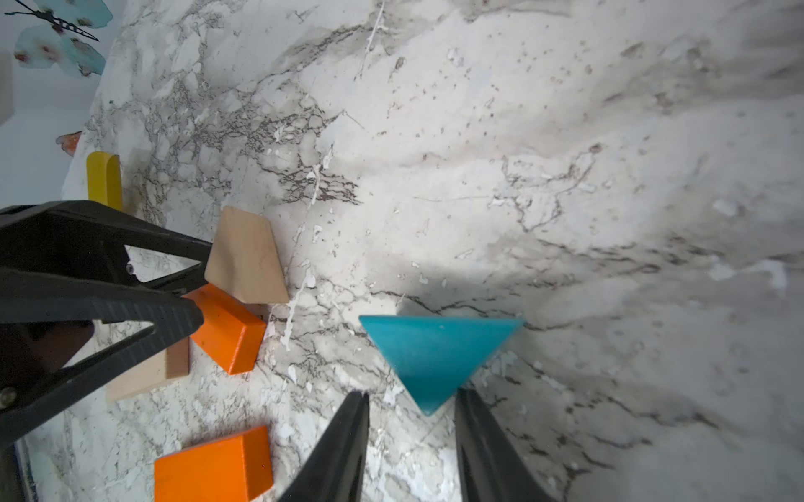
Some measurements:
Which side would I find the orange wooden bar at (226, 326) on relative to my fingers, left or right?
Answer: Left
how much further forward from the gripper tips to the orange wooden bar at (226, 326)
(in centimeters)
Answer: Approximately 5.9cm
